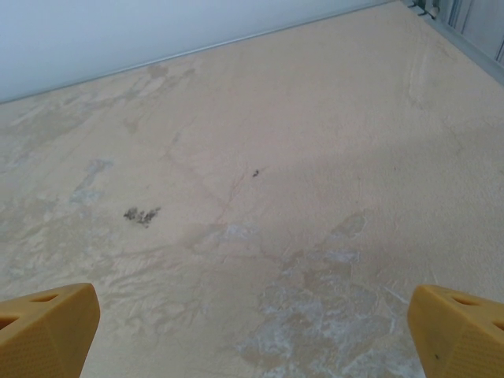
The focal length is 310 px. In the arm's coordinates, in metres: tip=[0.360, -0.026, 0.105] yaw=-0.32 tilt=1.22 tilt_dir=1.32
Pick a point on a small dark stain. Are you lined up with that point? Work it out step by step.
Small dark stain: at (142, 218)
Spot straight below the gripper: (287, 370)
Error right in the image ≈ -0.109 m
Error up in the image ≈ 0.112 m
Image right, in the arm's axes = (cos(yaw), sin(yaw)) = (cos(-0.32), sin(-0.32)) = (0.949, -0.315)
Image up, in the arm's axes = (-sin(yaw), cos(yaw)) = (0.315, 0.949)
Move = error right * image right + error up * image up = -0.109 * (0.949, -0.315) + 0.112 * (0.315, 0.949) = (-0.068, 0.141) m
New position = tip + move = (0.360, -0.026) + (-0.068, 0.141) = (0.292, 0.115) m
Length of the move = sqrt((-0.068)^2 + 0.141^2) = 0.157 m
Lined up (within 0.02 m)? 0.157 >= 0.02, so no
